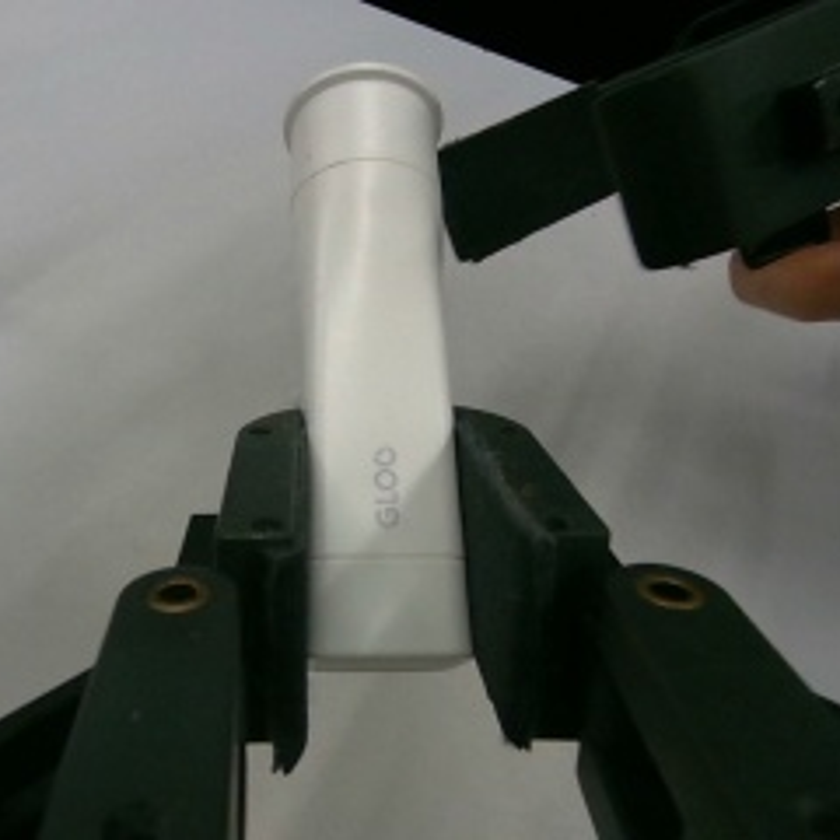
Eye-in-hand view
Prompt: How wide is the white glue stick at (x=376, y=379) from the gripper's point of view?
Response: About 1.7 cm.

